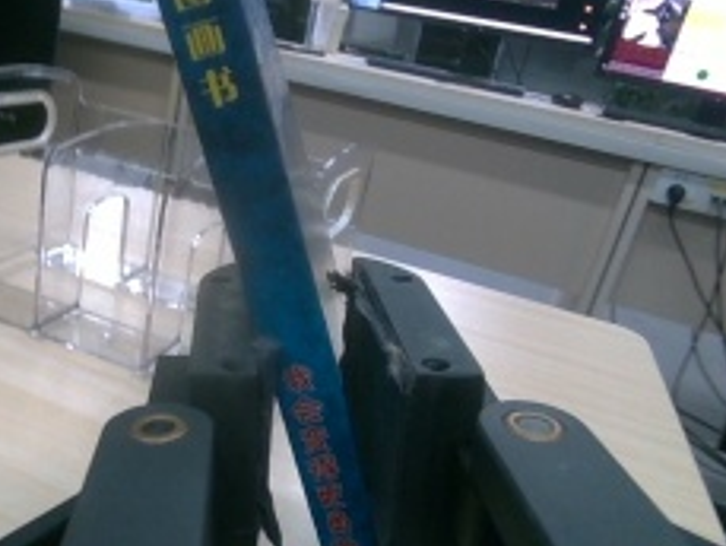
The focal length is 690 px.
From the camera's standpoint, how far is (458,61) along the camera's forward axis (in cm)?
217.1

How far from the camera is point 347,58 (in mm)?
1927

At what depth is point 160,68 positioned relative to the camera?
6.194ft

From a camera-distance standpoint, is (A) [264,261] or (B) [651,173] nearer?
(A) [264,261]

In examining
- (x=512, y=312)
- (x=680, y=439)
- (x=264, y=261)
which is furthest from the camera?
(x=512, y=312)

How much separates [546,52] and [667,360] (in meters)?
0.923

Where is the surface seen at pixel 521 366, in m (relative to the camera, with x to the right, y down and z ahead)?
(0.118, 0.072, 0.557)

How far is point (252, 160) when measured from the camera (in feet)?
0.252

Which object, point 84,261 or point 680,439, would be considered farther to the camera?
point 680,439

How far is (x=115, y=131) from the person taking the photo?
0.429 metres

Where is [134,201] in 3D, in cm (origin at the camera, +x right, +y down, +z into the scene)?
(-13.6, -4.3, 39.7)

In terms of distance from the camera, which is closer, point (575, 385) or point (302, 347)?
point (302, 347)

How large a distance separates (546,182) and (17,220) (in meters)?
1.479

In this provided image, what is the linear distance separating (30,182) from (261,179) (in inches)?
16.99

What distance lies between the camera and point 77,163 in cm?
38.1

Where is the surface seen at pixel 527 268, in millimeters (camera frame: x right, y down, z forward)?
(400, -12, 1820)

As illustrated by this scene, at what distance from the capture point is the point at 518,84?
84.95 inches

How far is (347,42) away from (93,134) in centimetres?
192.8

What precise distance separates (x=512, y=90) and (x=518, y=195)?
32.4 cm

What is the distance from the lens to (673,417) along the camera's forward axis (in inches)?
21.29

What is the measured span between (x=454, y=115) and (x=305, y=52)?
0.488m

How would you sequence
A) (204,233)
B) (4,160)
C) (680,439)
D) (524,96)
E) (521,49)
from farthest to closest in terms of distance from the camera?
(521,49), (524,96), (680,439), (4,160), (204,233)

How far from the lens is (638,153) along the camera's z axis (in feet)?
5.492
